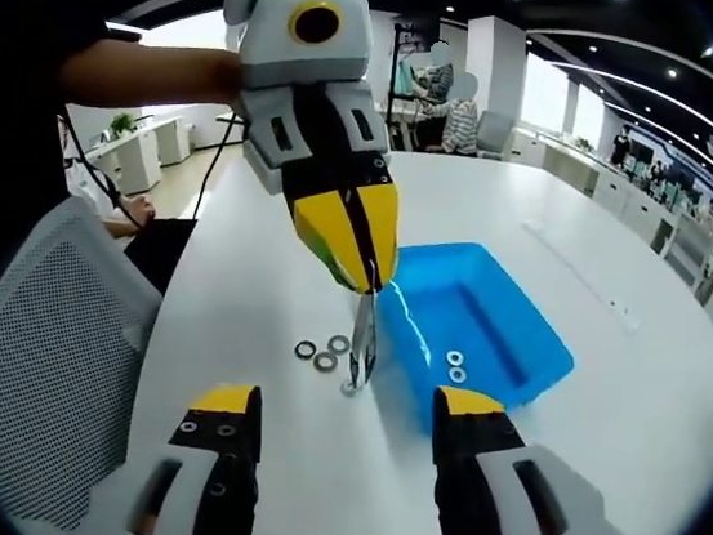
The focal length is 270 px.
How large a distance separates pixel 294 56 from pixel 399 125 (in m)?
2.288

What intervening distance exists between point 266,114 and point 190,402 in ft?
0.686

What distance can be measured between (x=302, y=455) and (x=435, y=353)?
13.6 cm

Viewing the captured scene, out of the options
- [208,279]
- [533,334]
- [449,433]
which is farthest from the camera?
[208,279]

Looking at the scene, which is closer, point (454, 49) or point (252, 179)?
point (252, 179)

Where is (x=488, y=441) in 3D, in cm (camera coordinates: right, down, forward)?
(4.0, 5.3, 6.4)

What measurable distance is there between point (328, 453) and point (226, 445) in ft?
0.378

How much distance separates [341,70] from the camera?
5.13 inches

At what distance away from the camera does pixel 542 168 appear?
7.734 ft

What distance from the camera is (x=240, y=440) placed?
67 millimetres

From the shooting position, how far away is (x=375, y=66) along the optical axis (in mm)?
3215

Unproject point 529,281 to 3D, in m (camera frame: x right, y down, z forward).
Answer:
(0.229, 0.019, 0.310)

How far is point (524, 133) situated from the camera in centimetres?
255.1

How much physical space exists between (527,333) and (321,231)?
7.86 inches

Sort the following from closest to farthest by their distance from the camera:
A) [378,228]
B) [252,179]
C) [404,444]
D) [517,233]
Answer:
1. [378,228]
2. [404,444]
3. [517,233]
4. [252,179]

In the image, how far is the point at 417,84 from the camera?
1.562m

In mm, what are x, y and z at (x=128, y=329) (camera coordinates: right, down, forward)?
(-232, 63, 200)

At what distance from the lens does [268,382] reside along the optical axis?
0.630 feet

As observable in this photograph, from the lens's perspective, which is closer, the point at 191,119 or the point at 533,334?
the point at 533,334

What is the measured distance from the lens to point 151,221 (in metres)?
0.737

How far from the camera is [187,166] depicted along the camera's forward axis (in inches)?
118.93

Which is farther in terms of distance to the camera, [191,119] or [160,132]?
[191,119]

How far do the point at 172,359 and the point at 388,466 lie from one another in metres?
0.198
